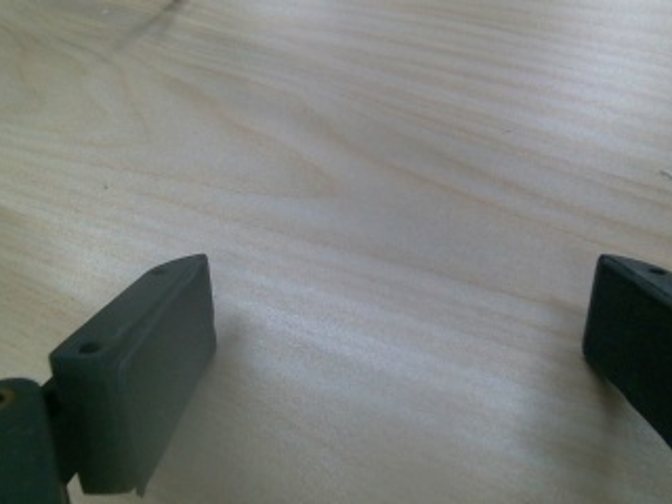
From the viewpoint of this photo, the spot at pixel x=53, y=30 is 15.9 centimeters away.
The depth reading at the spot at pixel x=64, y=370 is 5.9 centimeters.
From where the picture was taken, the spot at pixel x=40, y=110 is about 14.1 centimeters away.
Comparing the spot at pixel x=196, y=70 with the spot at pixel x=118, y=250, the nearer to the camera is the spot at pixel x=118, y=250.
